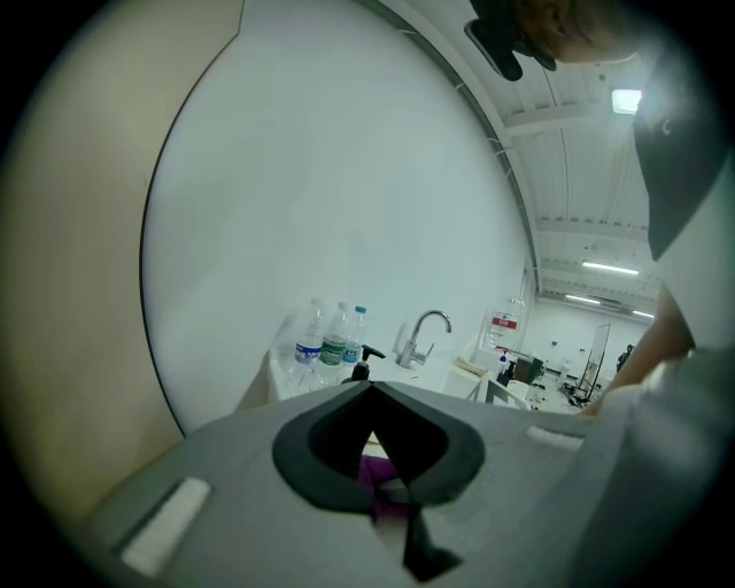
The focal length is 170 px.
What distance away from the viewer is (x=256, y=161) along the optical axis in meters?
0.33

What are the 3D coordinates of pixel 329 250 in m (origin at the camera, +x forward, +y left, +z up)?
(0.490, 0.115, 0.125)

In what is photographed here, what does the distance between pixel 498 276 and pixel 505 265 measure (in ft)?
0.83

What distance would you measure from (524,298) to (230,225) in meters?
3.93

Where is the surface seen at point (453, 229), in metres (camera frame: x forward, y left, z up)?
(0.834, -0.447, 0.343)

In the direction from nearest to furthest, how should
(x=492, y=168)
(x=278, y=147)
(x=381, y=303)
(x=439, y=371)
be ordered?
(x=278, y=147)
(x=381, y=303)
(x=439, y=371)
(x=492, y=168)

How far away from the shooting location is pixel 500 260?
53.88 inches

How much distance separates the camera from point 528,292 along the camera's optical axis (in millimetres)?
2885

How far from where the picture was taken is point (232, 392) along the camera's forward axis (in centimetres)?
38.0

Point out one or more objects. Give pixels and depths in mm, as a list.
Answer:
- dispenser (358, 365): 265 mm

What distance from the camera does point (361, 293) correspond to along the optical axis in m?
0.58

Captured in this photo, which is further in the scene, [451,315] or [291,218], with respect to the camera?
[451,315]

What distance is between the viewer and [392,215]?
1.959ft

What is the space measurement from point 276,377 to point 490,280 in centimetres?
157.5

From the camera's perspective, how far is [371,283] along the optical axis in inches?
23.42

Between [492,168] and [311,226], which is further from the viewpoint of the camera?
[492,168]

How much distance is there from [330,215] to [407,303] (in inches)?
17.87

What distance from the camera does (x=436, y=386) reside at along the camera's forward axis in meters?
0.74
